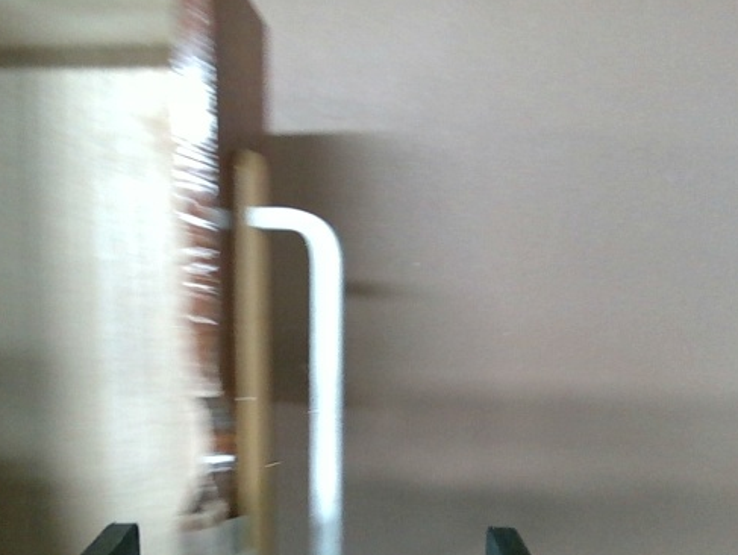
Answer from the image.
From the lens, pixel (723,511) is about 0.346 metres away.
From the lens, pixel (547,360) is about 0.354 metres away.
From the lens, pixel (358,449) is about 0.369 metres away.
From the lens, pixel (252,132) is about 0.228 metres away.
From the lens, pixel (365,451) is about 0.368 metres away.
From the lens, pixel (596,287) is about 0.348 metres away.
